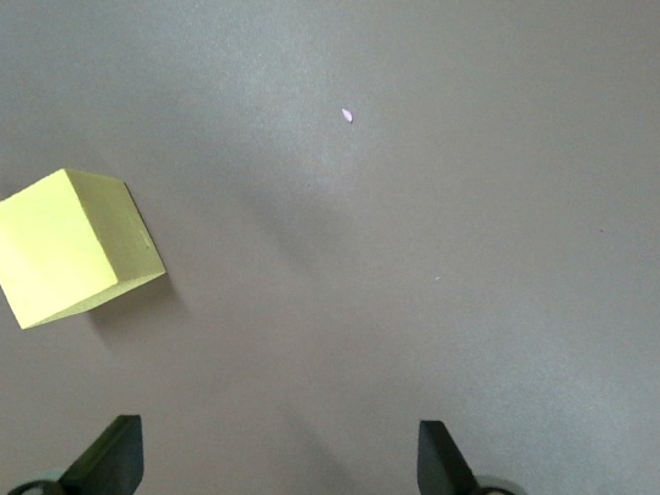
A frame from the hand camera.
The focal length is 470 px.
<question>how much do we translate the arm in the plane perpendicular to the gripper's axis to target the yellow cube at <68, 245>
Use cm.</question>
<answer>The offset is 11.1 centimetres to the left and 6.6 centimetres up.</answer>
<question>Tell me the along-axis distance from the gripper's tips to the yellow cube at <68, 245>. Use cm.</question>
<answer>Still 7.5 centimetres.</answer>
